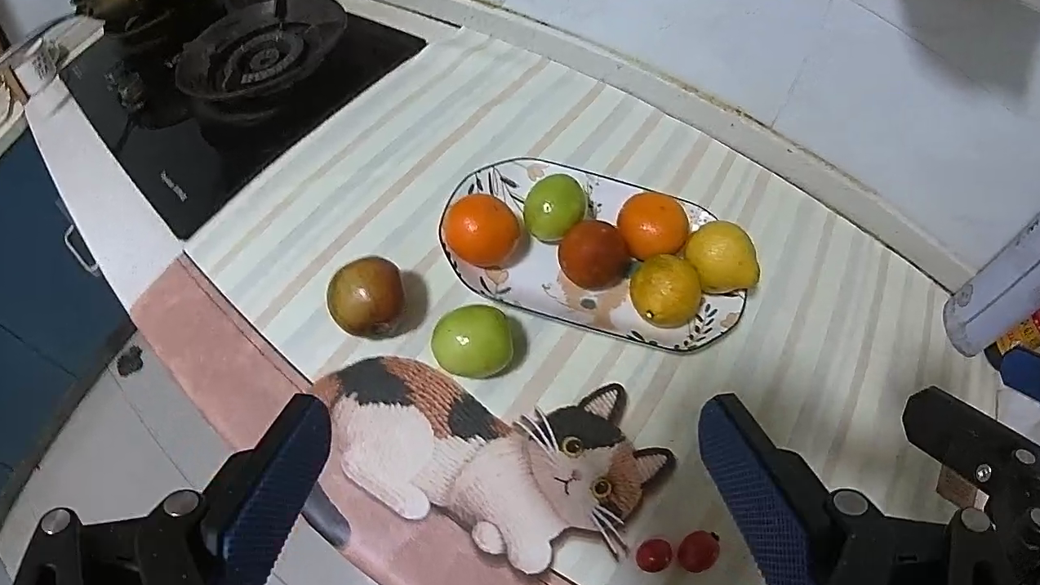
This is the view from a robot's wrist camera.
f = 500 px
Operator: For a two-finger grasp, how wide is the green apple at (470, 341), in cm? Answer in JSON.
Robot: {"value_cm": 6.5}
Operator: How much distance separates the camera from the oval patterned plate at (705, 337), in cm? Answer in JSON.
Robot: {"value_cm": 39.1}
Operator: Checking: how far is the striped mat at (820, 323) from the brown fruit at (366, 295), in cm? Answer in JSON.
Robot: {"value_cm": 41.8}
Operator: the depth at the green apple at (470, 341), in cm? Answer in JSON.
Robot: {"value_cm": 35.9}
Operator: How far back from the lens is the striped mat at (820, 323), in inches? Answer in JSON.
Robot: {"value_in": 16.8}
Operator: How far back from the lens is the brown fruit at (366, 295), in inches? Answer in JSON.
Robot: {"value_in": 14.4}
